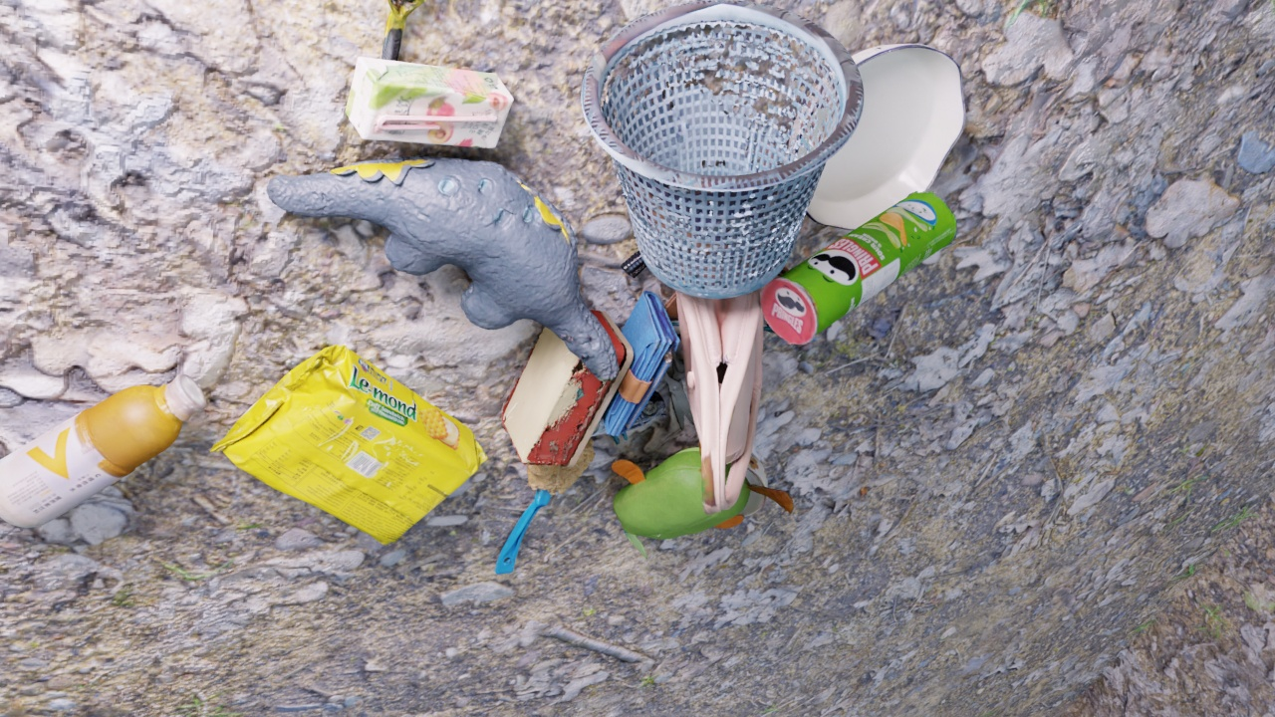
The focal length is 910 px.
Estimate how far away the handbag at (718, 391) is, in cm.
94.0
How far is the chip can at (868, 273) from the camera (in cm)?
92.9
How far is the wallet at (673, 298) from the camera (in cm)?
100.5
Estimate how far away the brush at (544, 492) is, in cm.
111.9
